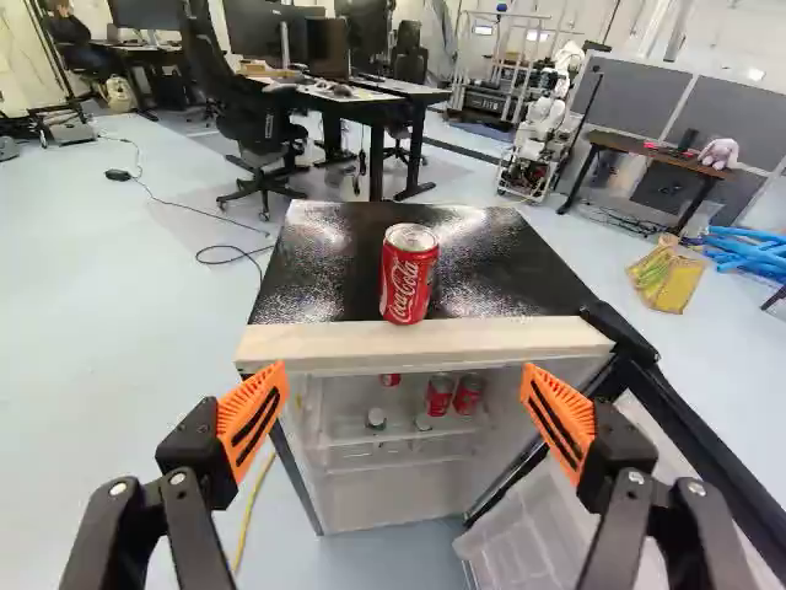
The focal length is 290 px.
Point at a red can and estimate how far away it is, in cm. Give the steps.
Pixel: (408, 273)
Edges: (407, 323), (412, 223)
Apparent span = √((412 − 407)² + (323 − 223)²) = 100 px
True span ≈ 10.8 cm
Distance = focal length × true span / apparent span = 290 × 10.8 / 100 = 31.3 cm
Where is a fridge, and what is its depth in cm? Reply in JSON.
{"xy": [333, 263], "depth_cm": 42.6}
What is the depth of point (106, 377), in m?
1.090
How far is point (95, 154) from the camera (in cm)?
268.1
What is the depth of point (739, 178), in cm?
225.4
